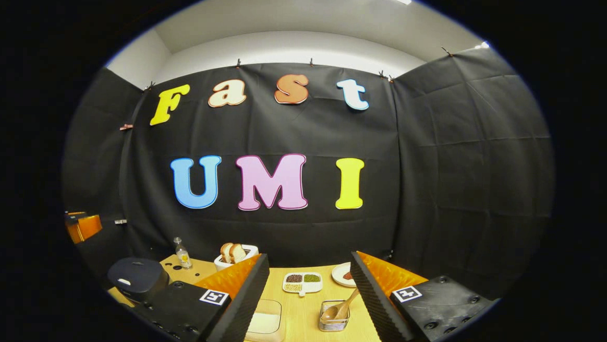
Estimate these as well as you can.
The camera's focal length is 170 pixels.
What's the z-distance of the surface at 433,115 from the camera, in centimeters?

About 71.0 centimeters.

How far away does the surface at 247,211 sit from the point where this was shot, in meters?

The depth is 0.774 meters.

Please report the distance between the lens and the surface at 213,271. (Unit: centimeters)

It's roughly 57.0 centimeters from the lens.

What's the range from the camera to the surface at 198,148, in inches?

It's 29.5 inches away.

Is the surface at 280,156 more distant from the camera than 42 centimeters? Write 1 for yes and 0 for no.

1

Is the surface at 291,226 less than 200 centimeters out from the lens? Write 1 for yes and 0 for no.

1

